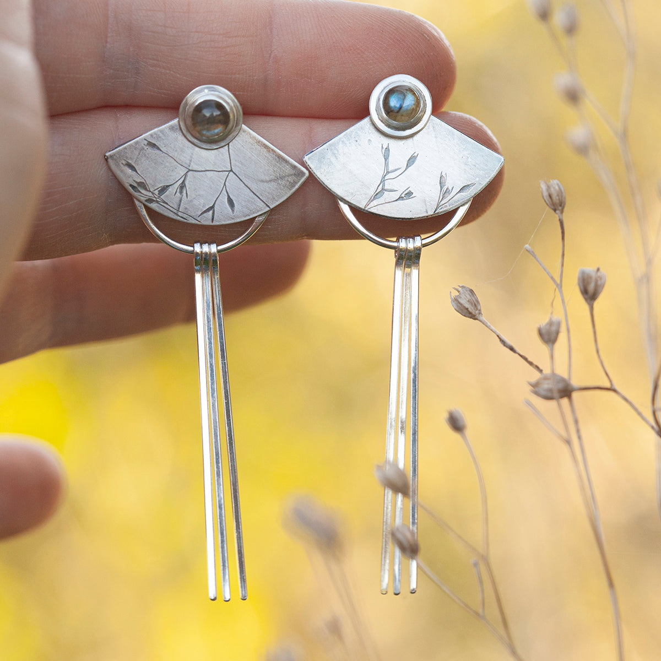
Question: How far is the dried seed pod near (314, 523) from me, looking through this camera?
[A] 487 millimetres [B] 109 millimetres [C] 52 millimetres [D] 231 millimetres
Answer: B

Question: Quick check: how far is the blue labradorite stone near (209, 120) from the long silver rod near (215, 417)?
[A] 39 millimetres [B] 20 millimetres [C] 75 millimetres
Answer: A

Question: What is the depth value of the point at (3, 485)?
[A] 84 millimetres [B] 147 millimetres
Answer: B

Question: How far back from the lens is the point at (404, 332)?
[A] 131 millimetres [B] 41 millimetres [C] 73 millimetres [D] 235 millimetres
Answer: A

